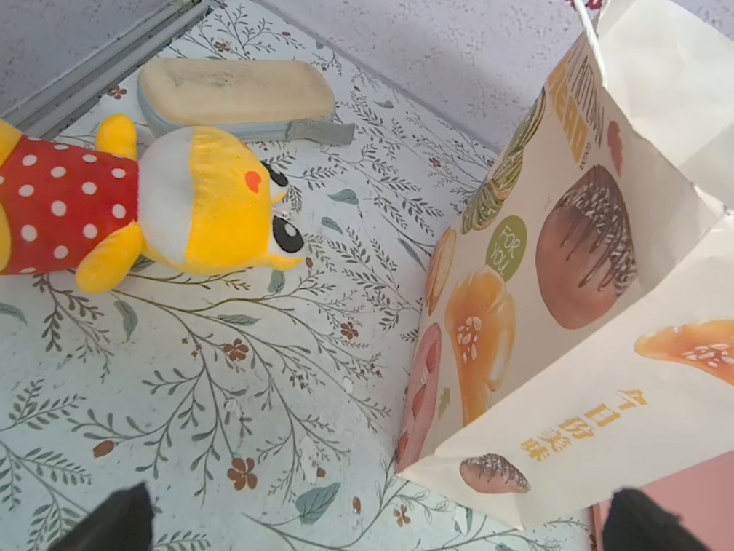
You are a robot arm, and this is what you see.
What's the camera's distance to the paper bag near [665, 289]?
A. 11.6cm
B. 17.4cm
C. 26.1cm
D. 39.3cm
B
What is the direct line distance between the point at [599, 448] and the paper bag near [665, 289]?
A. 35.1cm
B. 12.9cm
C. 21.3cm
B
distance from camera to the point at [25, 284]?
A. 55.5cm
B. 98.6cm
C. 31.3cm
C
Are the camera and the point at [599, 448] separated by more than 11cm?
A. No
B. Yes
B
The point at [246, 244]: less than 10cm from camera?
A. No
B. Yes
A
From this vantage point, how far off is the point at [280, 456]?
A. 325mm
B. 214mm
A
